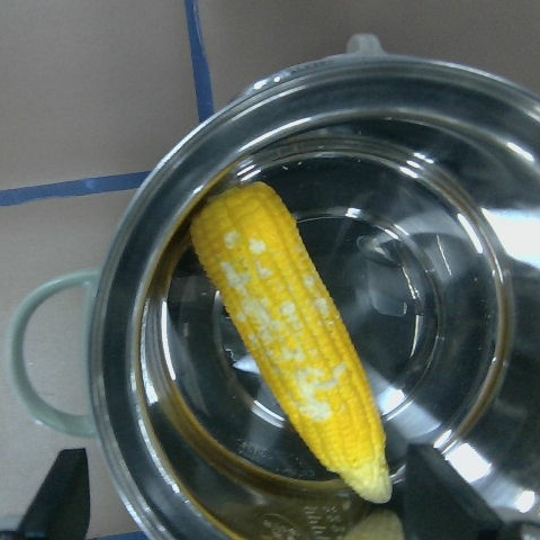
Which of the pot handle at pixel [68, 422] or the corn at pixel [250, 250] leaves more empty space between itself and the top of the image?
The pot handle.

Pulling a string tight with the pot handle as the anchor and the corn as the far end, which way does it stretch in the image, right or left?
Right.

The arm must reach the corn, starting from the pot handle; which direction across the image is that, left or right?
Right.

